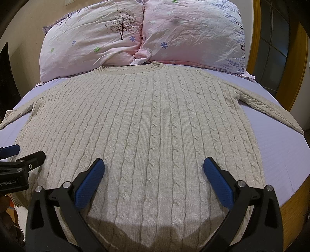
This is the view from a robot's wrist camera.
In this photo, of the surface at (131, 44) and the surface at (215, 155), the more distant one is the surface at (131, 44).
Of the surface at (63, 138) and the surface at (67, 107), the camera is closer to the surface at (63, 138).
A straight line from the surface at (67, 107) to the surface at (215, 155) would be 24.7 cm long.
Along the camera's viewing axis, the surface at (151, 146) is 12.5 cm out.
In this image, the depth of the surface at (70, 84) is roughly 25.3 cm.
